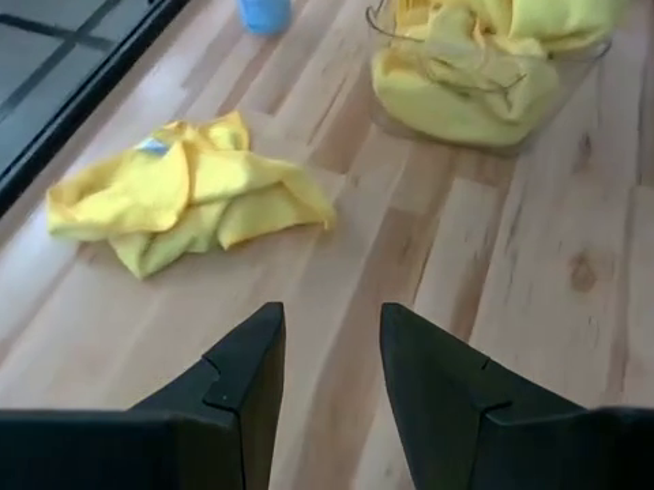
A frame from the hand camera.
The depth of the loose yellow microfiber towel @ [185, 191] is 35 centimetres.
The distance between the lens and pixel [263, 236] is 36 centimetres.
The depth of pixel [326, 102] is 44 centimetres.
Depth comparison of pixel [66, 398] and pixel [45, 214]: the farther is pixel [45, 214].
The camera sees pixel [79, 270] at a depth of 35 centimetres.
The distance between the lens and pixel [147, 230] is 33 centimetres.
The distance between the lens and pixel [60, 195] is 35 centimetres.
